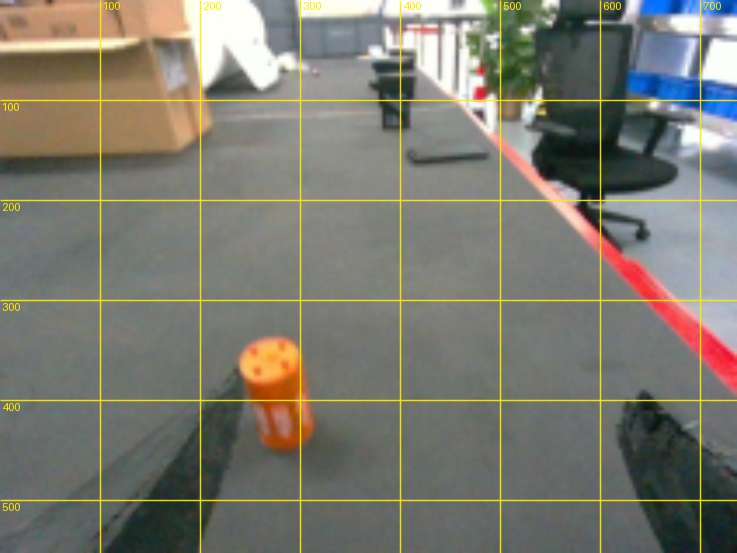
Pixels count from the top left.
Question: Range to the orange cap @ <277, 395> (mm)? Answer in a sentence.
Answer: The depth is 334 millimeters.

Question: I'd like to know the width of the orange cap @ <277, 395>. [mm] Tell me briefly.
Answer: Something like 41 millimeters.

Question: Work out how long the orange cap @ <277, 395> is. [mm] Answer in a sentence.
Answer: It comes to about 92 millimeters.

